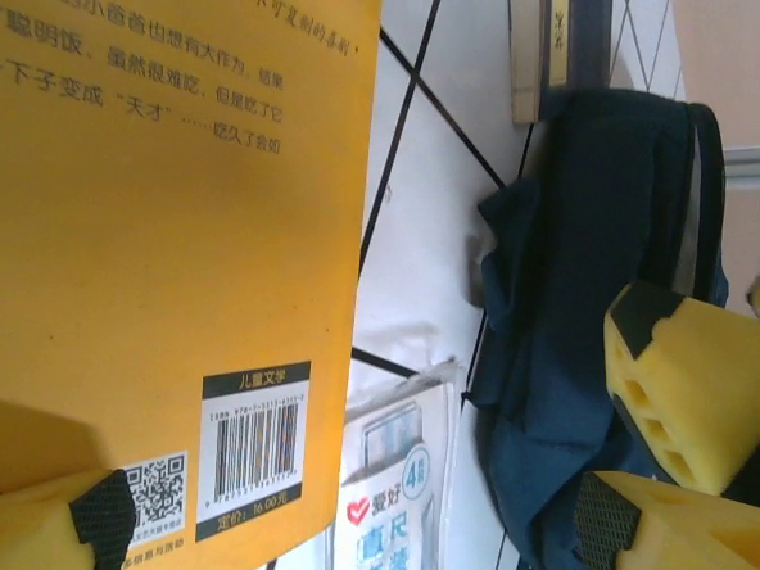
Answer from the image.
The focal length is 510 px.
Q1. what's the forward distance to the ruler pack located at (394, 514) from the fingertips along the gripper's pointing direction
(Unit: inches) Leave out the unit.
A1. 3.0

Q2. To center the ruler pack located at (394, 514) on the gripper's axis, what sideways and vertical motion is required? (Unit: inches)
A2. 0.7 right, 3.6 down

